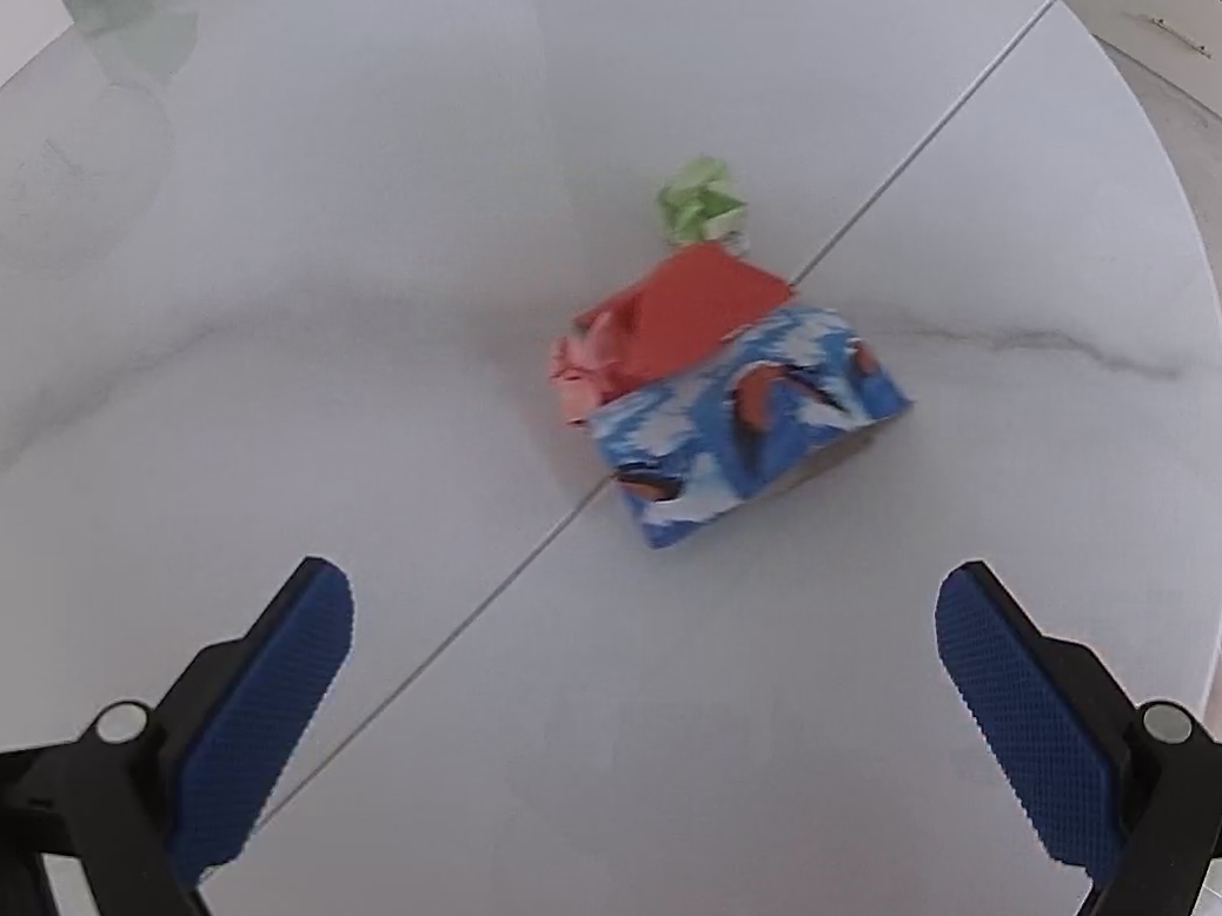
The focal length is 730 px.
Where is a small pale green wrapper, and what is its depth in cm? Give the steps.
Position in the image: (705, 200)
Edges: (660, 217), (735, 193)
Span in the image = √((735 − 660)² + (217 − 193)²) = 79 px
Actual span ≈ 3.1 cm
Depth = focal length × actual span / span in the image = 730 × 3.1 / 79 = 28.6 cm
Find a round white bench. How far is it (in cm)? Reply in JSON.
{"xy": [304, 436], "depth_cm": 26.1}
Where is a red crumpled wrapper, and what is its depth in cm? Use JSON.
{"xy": [679, 318], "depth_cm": 22.3}
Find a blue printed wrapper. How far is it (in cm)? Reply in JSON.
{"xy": [749, 422], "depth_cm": 22.1}
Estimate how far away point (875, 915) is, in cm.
17.2
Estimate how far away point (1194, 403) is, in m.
0.245
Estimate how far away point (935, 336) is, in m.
0.267
